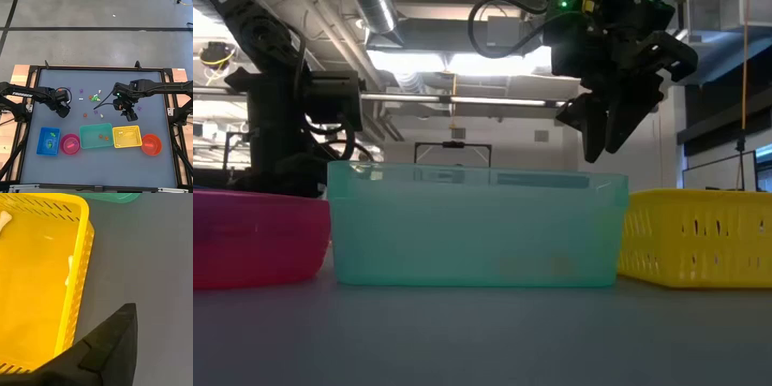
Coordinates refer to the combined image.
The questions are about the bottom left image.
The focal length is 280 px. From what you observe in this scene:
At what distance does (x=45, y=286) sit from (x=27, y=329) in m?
0.040

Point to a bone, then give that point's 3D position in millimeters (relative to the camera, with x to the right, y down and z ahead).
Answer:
(0,223), at (-78, -55, 248)

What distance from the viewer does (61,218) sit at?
9.04 inches

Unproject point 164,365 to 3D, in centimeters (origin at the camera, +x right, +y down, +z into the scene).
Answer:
(5.6, 6.2, 22.5)

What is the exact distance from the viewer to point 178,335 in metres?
0.219

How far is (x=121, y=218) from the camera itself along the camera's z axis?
8.89 inches

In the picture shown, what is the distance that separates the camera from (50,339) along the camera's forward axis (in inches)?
9.81

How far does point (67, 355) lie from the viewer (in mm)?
69

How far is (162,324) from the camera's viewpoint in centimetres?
22.3

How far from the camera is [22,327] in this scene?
0.841 ft

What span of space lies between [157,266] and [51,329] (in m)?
0.103

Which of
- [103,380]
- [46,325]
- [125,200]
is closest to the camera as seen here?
[103,380]

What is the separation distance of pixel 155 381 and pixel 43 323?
104 mm

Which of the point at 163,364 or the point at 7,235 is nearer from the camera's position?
the point at 163,364

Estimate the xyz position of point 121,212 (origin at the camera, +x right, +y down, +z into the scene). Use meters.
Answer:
(0.021, -0.063, 0.225)

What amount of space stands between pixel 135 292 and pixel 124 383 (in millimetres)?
151

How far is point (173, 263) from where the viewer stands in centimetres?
21.6

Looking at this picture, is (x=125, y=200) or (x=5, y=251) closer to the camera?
(x=125, y=200)
